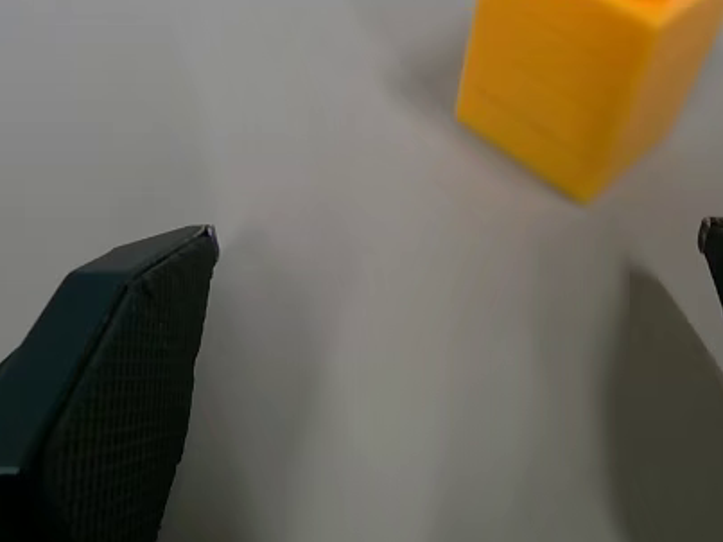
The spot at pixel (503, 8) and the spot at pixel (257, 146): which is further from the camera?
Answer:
the spot at pixel (257, 146)
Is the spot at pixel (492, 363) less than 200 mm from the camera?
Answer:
yep
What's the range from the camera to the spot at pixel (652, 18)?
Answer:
93 mm
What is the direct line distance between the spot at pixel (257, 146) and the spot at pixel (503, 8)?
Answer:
49 mm
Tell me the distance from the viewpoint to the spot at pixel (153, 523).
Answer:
81 mm
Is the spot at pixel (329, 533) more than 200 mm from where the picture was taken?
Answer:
nope
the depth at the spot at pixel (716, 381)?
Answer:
101 mm
